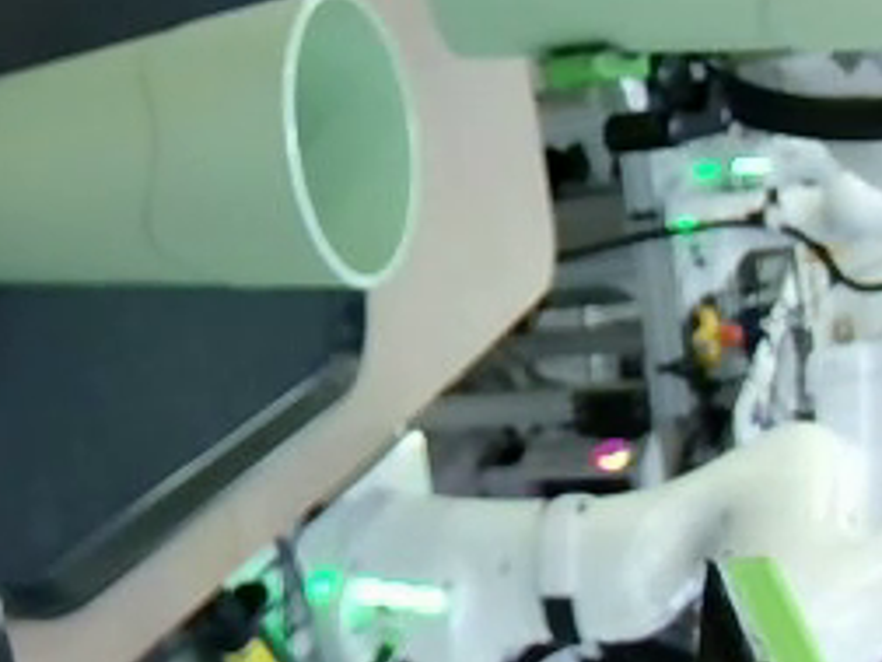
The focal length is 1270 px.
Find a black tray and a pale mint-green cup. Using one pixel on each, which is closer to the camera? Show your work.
Black tray: at (82, 418), depth ≈ 49.0 cm
Pale mint-green cup: at (239, 148), depth ≈ 33.2 cm
Compare the depths: 33.2 < 49.0
Closer to the camera: pale mint-green cup
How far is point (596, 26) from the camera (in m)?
0.388
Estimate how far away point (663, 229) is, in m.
1.990
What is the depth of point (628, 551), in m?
0.856
